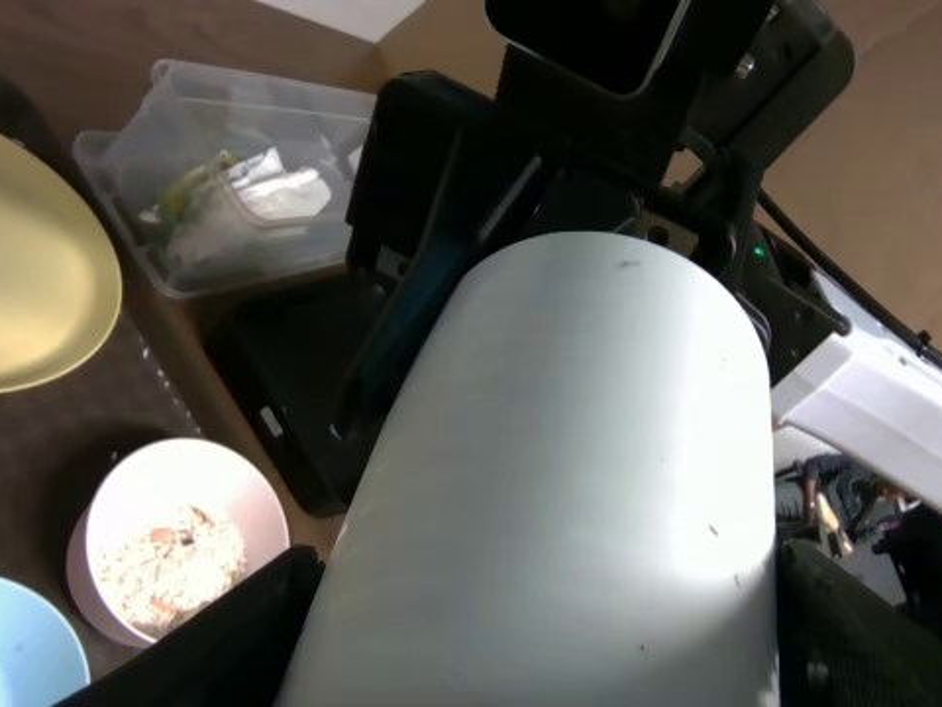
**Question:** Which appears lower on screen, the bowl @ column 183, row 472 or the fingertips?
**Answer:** The fingertips

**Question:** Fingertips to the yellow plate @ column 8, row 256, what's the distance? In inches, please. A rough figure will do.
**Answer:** About 17 inches

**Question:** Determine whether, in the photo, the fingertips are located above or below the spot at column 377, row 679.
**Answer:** Above

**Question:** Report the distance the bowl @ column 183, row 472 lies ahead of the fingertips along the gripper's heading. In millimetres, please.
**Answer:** About 240 millimetres

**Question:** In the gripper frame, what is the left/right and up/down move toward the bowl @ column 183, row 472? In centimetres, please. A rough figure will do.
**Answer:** 21 centimetres to the left, then 16 centimetres down

